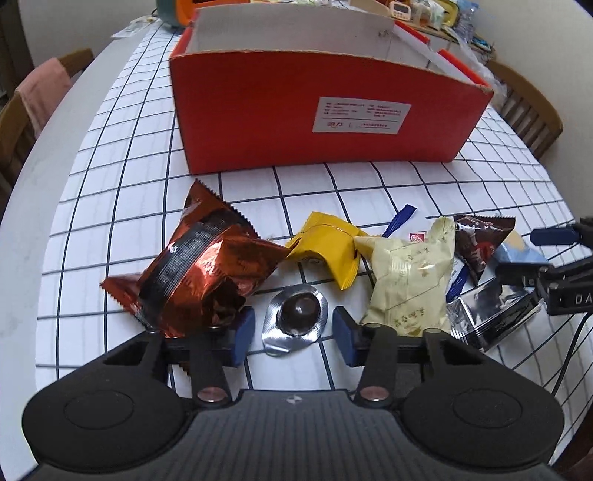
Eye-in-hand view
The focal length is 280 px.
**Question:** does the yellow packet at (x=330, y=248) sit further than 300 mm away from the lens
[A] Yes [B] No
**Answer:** B

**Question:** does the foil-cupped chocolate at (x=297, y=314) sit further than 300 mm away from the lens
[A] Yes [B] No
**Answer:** B

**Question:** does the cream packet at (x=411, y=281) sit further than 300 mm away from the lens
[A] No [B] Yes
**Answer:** A

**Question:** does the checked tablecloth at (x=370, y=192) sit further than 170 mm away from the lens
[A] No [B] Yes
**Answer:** B

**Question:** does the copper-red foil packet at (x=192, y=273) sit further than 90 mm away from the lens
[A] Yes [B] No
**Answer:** A

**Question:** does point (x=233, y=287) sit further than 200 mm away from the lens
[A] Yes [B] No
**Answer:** B

